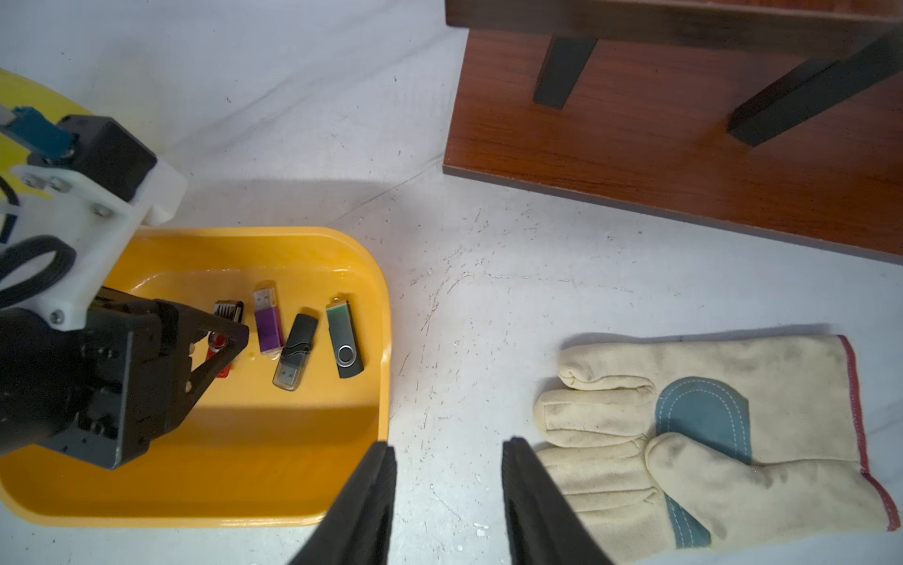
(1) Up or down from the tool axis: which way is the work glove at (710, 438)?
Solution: Move the gripper down.
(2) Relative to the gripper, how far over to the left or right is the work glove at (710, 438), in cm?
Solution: Roughly 19.4 cm to the right.
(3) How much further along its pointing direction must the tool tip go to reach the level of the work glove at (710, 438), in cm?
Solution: 9.9 cm ahead.
